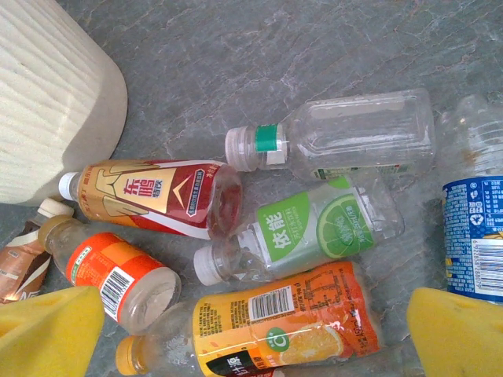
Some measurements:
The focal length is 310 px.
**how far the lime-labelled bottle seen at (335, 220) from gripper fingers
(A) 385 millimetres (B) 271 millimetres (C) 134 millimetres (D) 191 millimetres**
(C)

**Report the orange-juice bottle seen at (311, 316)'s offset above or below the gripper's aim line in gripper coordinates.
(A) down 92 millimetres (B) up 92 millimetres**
(A)

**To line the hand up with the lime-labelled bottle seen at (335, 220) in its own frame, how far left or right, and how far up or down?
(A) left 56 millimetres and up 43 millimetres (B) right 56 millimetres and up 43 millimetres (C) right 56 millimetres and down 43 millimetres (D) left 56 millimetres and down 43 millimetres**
(C)

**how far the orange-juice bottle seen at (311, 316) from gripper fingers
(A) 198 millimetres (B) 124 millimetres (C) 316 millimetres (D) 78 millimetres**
(B)

